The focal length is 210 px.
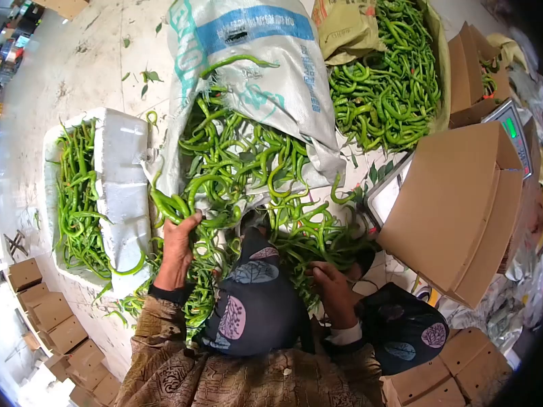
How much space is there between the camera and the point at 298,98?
433 mm

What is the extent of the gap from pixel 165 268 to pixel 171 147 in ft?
1.11

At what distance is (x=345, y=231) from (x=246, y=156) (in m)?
0.39

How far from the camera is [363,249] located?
0.64 metres

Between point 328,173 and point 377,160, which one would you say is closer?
point 328,173

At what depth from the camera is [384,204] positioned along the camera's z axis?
54.3cm

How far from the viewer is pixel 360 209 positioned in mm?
641

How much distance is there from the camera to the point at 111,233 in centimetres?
45.6

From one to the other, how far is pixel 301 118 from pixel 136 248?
2.113ft

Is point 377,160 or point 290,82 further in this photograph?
point 377,160

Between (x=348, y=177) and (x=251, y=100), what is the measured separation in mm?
381

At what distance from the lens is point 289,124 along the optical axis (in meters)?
0.50

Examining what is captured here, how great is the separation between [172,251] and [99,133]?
399 millimetres

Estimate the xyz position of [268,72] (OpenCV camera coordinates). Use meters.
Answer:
(-0.002, -0.346, 0.476)

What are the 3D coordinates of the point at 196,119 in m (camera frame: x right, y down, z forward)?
(-0.228, -0.257, 0.573)

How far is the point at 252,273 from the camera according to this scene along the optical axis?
24.5cm

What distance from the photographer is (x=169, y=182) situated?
553 millimetres

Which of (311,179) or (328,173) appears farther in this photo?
(311,179)

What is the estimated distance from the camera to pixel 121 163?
1.661 ft

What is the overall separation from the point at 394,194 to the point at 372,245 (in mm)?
190

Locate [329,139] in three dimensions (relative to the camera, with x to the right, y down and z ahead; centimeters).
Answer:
(14.4, -15.3, 48.1)

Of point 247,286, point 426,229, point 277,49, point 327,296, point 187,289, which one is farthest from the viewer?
point 187,289

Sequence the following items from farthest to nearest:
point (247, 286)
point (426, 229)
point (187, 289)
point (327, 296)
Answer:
point (187, 289) > point (426, 229) > point (327, 296) > point (247, 286)
